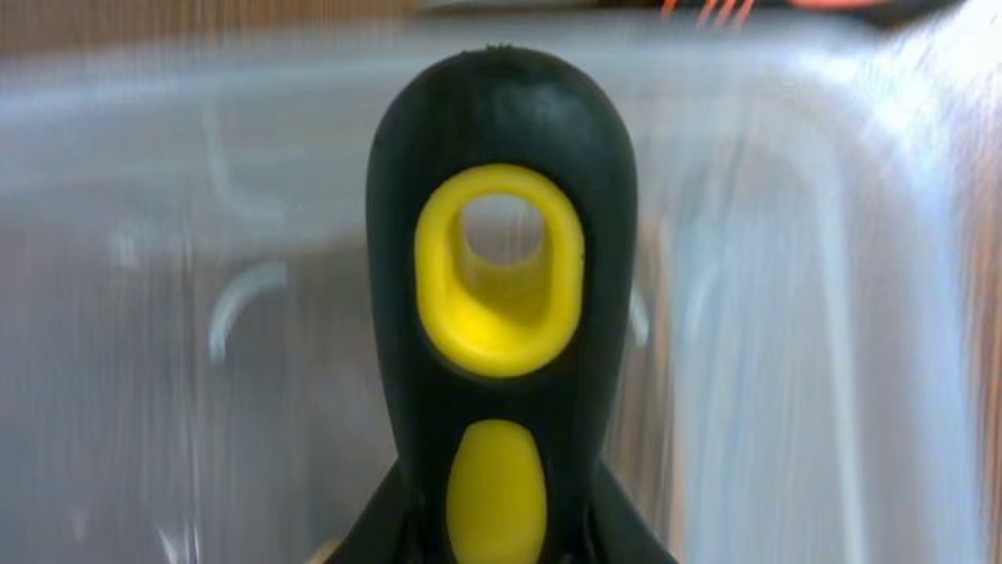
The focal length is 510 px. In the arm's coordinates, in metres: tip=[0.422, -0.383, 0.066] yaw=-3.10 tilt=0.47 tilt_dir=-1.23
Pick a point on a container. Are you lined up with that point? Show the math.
Container: at (196, 441)
Going straight down, the gripper lands at: (497, 463)
Offset right in the image ≈ -0.119 m
Offset up in the image ≈ -0.023 m, after correcting for the viewing angle (in raw pixels, the point is above the landing spot)
Image right, in the arm's axes = (cos(yaw), sin(yaw)) = (cos(-3.10), sin(-3.10)) = (-0.999, -0.042)
Image up, in the arm's axes = (-sin(yaw), cos(yaw)) = (0.042, -0.999)
Move = offset right × image right + offset up × image up = -0.119 × (-0.999, -0.042) + (-0.023) × (0.042, -0.999) = (0.118, 0.028) m
Target = tip + move = (0.422, -0.383) + (0.118, 0.028) = (0.540, -0.355) m
Distance to move = √(0.118² + 0.028²) = 0.121 m
Lined up (within 0.02 m)? 0.121 ≥ 0.02, so no
